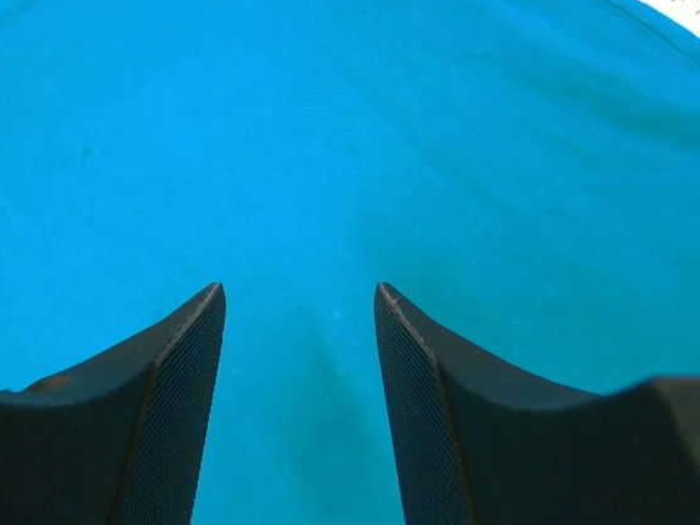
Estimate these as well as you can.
Are you pointing at the teal t-shirt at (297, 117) closely enough that the miss is under 0.72 inches? Return a boolean.
false

Forward gap along the tool axis between gripper tips and the teal t-shirt?
I'd say 5.9 inches.

